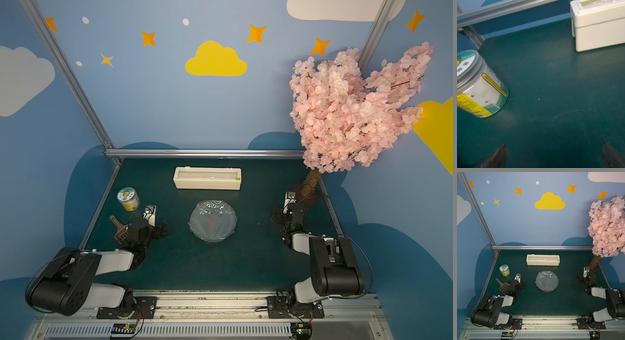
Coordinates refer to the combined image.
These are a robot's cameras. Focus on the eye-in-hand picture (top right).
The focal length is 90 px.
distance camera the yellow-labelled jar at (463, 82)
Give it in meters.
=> 0.147
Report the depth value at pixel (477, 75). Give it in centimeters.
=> 15.6
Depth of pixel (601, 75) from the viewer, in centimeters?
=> 16.7
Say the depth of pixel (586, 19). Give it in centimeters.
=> 16.8
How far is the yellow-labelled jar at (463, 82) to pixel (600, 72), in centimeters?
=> 22.5
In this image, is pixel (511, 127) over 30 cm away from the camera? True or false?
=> False.
